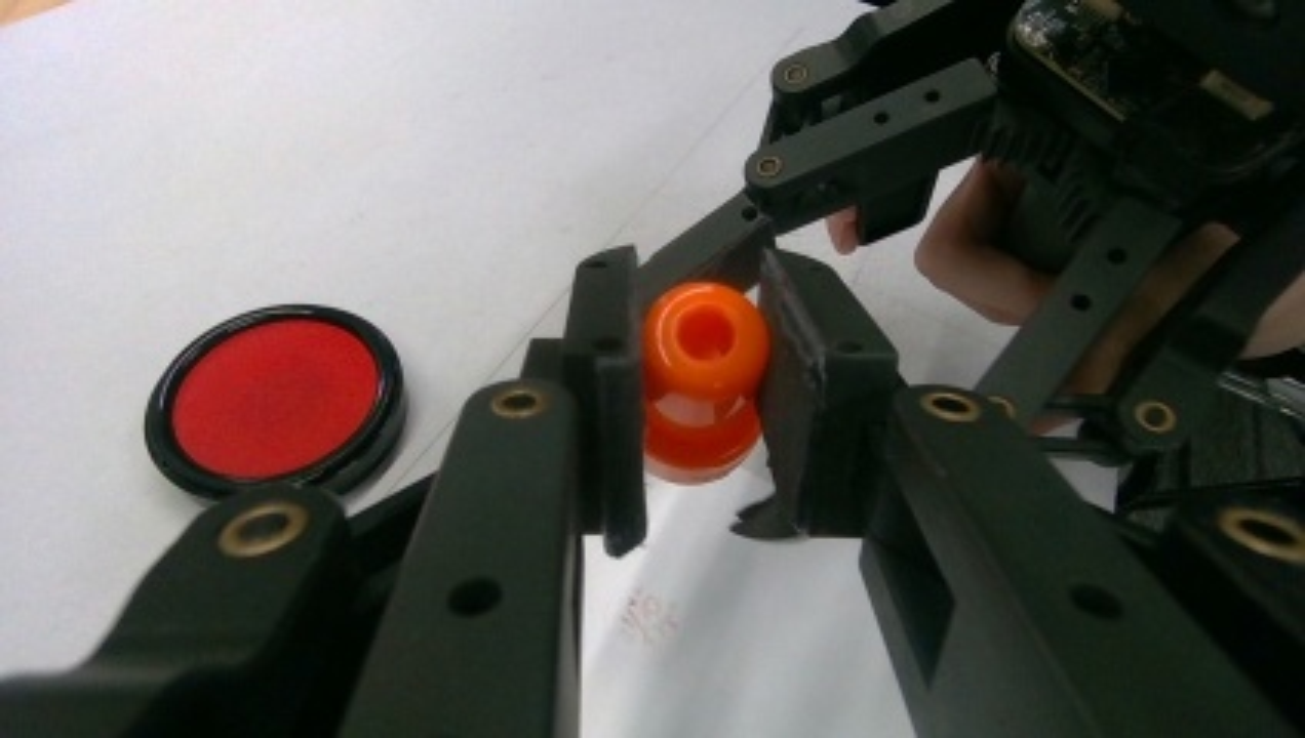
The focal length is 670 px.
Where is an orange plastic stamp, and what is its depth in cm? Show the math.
Pixel: (703, 376)
Edge pixels: (706, 284), (706, 481)
Size in the image = 481 - 284 = 197 px
Real size ≈ 3.3 cm
Depth = focal length * real size / size in the image = 670 * 3.3 / 197 = 11.2 cm
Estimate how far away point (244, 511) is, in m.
0.062
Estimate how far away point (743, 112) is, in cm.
33.1
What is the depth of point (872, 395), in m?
0.087
